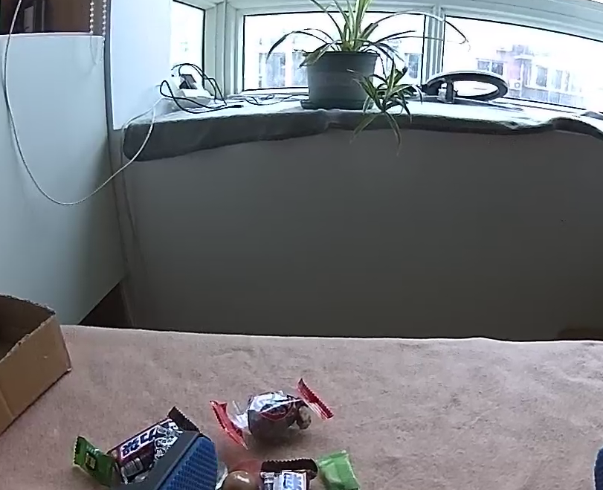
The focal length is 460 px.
Work out which of the spot at 224,315 and the spot at 69,389 is closer to the camera.
Answer: The spot at 69,389.
Work out which of the spot at 166,275 and the spot at 286,56 is closer to the camera.
Answer: The spot at 166,275.
Work out which of the spot at 181,18 and the spot at 414,233 is closer to the camera.
Answer: The spot at 414,233.
How far is the spot at 408,40 from me, looking through this camera, in mm?
Answer: 1425 millimeters.
